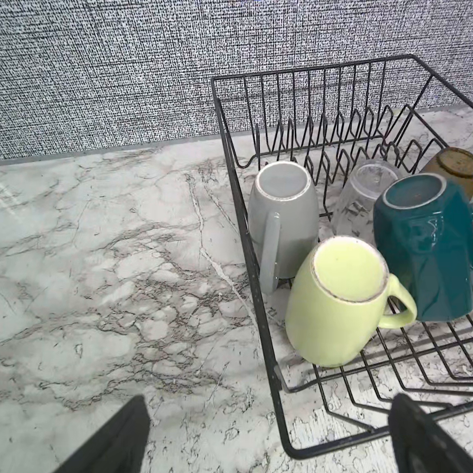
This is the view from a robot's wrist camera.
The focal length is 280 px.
Does a band rising from the image's bottom edge touch the grey mug located at (283, 199) before it touches the pale yellow-green mug located at (346, 283)?
no
In a horizontally mirrored copy of this shot, the grey mug located at (283, 199) sits on which side of the dark teal mug located at (425, 215), left or right?
right
Which word wrongly describes where the dark teal mug located at (425, 215) is relative to the pale yellow-green mug located at (346, 283), left or right?
left
If a curtain were drawn across the photo starting from the left edge, would the pale yellow-green mug located at (346, 283) be hidden before the centre is?
no
